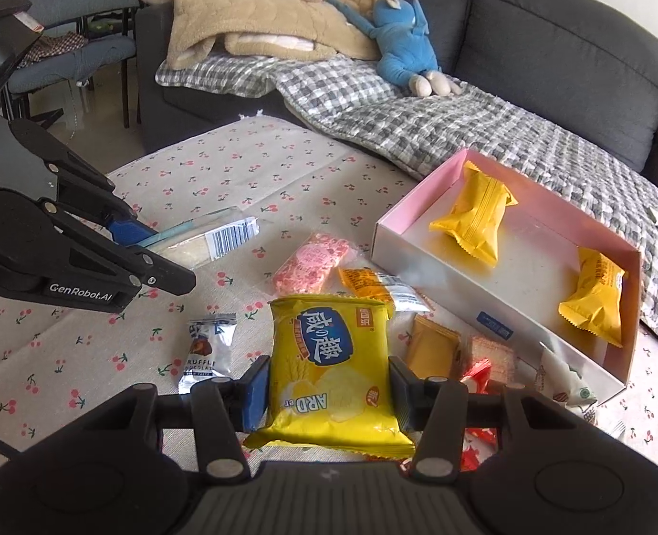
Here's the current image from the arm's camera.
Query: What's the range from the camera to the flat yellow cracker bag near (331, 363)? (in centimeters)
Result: 13.0 centimeters
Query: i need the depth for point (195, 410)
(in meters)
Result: 0.076 meters
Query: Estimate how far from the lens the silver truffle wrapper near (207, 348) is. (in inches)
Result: 8.7 inches
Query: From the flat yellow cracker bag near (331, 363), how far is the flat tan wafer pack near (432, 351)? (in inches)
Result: 5.2 inches
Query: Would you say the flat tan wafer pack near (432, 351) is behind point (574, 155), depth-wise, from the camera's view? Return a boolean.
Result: False
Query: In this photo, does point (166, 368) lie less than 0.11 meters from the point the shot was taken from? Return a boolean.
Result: False
